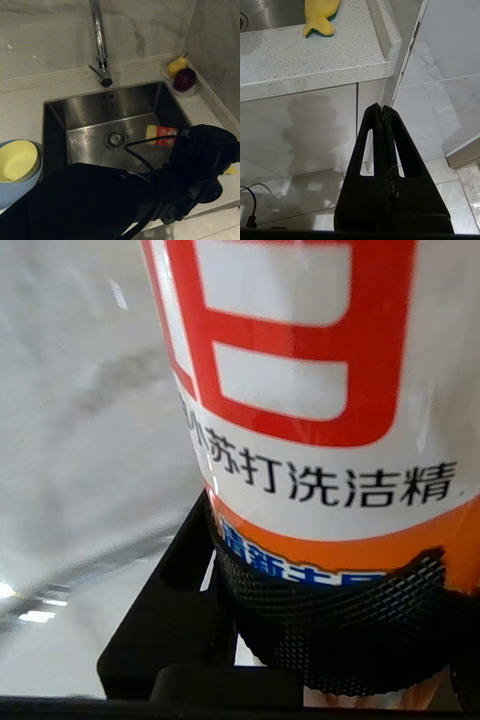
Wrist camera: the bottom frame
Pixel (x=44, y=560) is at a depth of 0.495 meters.
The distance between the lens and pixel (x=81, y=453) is 0.477 meters.
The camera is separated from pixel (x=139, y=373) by 0.463 meters.
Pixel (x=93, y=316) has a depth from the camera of 0.442 meters.
